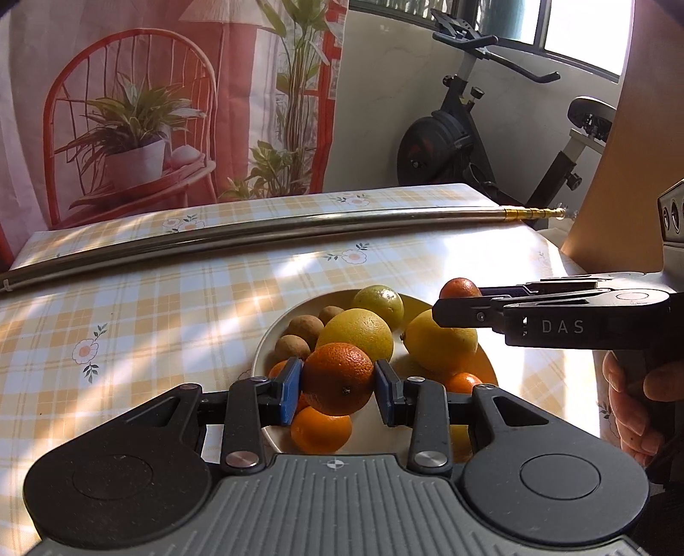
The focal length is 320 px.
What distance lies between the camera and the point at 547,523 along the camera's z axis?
1.38 inches

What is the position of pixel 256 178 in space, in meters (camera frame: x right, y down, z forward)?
(-0.231, -0.323, 0.873)

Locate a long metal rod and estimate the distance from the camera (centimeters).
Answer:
(256, 228), 37.4 centimeters

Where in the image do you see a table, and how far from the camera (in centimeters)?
(149, 316), 28.0 centimeters

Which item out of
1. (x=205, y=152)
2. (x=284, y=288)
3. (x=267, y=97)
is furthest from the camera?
(x=267, y=97)

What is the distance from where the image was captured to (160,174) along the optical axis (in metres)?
0.59

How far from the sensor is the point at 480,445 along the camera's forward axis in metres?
0.07

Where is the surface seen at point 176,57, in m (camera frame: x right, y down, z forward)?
(-0.325, -0.473, 0.462)

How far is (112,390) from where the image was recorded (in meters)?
0.21

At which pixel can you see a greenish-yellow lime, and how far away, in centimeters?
[378,301], 27.0 centimeters

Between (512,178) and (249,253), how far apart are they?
1.27 m

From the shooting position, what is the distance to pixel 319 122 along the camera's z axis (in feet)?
3.12

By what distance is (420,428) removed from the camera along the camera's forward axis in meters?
0.07

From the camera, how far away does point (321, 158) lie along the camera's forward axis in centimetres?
106.9

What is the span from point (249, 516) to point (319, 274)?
1.059 ft

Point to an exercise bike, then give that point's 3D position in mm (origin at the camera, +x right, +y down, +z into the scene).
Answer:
(462, 141), at (490, -574, 1079)

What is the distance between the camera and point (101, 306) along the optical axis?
10.90 inches

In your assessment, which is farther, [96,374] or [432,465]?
[96,374]

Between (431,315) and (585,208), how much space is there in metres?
0.49

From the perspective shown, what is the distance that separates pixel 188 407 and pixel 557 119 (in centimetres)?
143.0

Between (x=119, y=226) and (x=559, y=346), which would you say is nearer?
(x=559, y=346)

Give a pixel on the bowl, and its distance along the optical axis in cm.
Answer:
(273, 337), 25.3 cm
